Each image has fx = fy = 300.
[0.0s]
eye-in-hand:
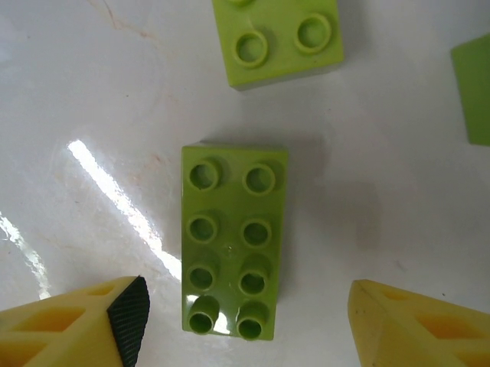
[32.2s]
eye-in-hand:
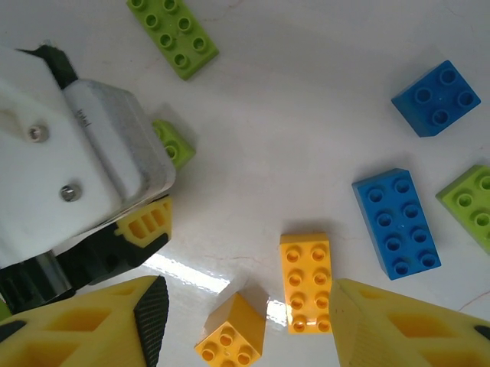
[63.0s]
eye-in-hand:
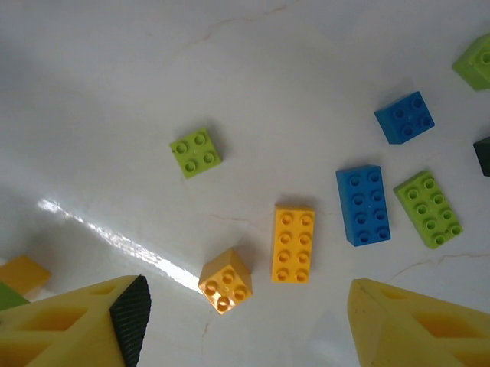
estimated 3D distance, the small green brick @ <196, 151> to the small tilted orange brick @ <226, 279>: 103 mm
